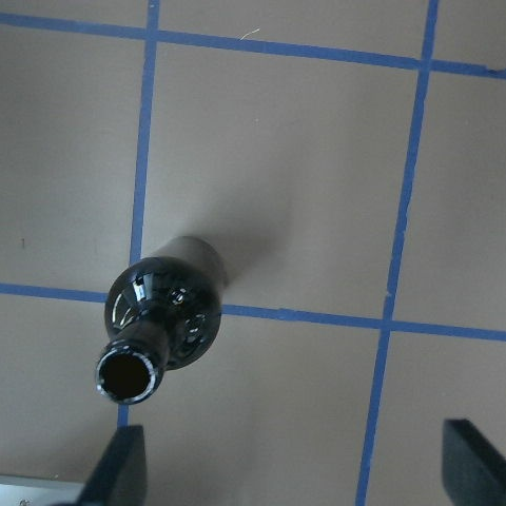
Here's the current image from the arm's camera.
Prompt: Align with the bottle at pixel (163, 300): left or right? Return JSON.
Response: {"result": "left"}

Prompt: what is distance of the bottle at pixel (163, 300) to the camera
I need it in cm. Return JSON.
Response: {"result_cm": 28.3}

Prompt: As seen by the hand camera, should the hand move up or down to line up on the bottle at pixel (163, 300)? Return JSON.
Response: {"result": "up"}

